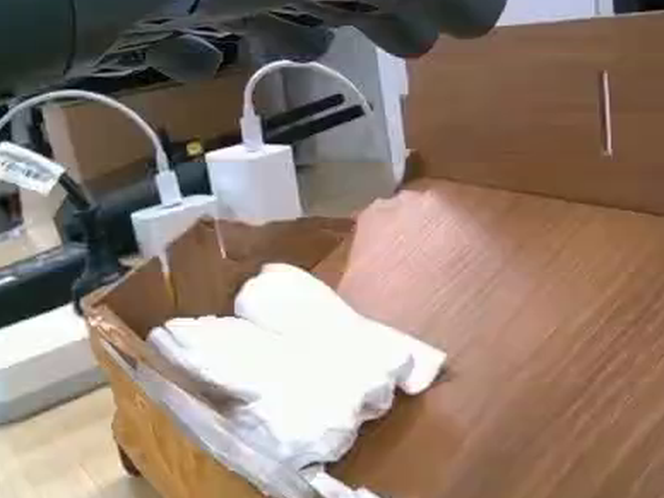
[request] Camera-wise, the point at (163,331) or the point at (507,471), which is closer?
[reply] The point at (507,471).
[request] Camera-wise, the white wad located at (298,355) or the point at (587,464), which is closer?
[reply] The point at (587,464).
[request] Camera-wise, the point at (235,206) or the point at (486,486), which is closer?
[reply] The point at (486,486).
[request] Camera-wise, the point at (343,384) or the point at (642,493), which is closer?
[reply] The point at (642,493).
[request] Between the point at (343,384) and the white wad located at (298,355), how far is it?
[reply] 2.1 cm.
